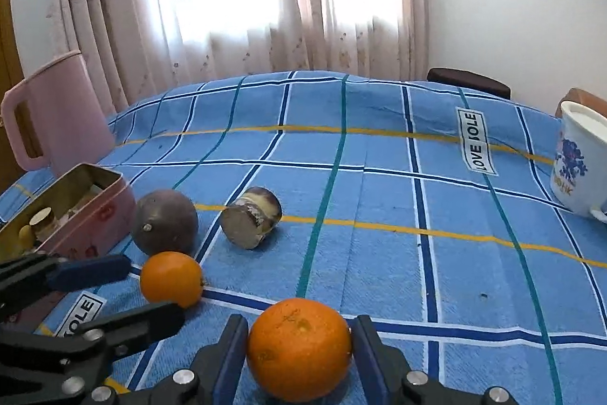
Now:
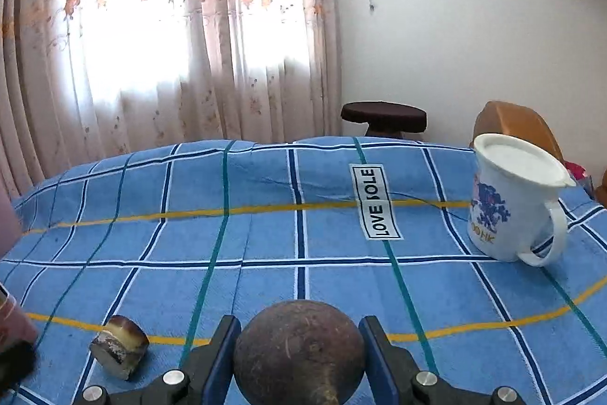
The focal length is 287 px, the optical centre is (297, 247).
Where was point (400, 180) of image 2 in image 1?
[497, 128]
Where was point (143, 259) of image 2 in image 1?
[264, 159]
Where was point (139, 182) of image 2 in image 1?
[254, 99]
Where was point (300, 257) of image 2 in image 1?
[415, 171]
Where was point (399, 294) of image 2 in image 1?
[498, 212]
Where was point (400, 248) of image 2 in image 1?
[496, 182]
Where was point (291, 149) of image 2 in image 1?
[404, 86]
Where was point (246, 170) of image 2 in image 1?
[364, 97]
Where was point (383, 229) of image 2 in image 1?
[481, 165]
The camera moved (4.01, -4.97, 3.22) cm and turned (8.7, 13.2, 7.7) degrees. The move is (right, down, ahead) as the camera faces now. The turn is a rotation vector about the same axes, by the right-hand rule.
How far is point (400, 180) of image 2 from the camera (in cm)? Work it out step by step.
Same point in image 1: (497, 128)
Lens distortion: too large to triangulate
Depth ≈ 28.3 cm
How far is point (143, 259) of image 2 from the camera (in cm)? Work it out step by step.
Same point in image 1: (264, 159)
Lens distortion: too large to triangulate
Depth ≈ 24.9 cm
